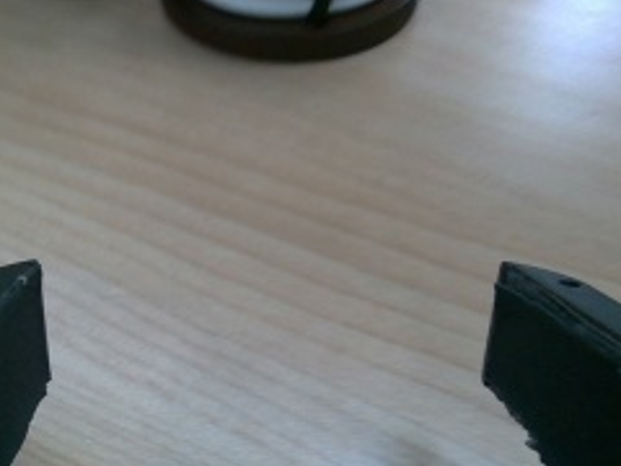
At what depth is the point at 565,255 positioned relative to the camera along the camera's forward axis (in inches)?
6.42

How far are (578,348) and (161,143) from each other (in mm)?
141

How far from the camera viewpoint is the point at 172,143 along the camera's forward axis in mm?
183

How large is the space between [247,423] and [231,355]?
0.02 m

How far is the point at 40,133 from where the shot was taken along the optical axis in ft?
0.60

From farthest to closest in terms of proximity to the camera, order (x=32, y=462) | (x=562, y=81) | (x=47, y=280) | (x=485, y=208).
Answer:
(x=562, y=81) → (x=485, y=208) → (x=47, y=280) → (x=32, y=462)

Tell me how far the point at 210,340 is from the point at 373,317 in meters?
0.04

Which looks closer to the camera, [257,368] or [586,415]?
[586,415]

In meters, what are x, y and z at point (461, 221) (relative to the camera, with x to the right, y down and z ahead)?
(0.042, -0.003, 0.169)

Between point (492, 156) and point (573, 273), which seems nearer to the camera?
point (573, 273)

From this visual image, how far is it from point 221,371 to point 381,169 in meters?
0.08

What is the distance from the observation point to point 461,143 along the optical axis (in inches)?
7.50

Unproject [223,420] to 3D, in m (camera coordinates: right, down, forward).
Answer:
(-0.020, 0.042, 0.124)

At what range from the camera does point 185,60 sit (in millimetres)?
213

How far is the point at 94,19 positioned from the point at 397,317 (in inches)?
7.07

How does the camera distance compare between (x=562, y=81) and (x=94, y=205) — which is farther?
(x=562, y=81)

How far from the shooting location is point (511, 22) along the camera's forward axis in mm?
239

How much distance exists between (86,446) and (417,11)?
8.14 inches

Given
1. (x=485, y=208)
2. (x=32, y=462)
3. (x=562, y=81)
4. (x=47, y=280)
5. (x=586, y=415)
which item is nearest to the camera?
(x=586, y=415)

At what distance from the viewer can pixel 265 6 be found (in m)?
0.21

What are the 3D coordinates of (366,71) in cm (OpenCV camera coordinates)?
(1.9, -5.9, 21.4)

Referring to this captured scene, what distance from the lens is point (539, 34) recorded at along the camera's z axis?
23.4 centimetres

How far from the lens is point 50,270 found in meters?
0.15
